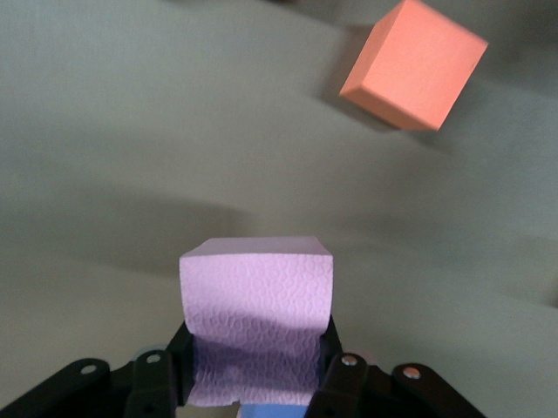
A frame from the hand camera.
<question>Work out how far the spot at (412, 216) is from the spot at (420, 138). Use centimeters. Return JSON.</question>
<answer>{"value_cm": 7}</answer>
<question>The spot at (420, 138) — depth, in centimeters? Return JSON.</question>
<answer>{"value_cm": 28}</answer>
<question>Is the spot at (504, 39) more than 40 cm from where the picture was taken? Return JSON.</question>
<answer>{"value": false}</answer>
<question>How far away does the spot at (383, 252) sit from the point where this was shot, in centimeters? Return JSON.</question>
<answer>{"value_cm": 30}</answer>
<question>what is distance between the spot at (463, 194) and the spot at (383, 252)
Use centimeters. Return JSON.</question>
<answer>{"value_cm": 9}</answer>
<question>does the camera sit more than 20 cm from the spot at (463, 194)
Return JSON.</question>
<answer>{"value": true}</answer>
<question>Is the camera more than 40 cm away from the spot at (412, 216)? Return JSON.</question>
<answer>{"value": false}</answer>
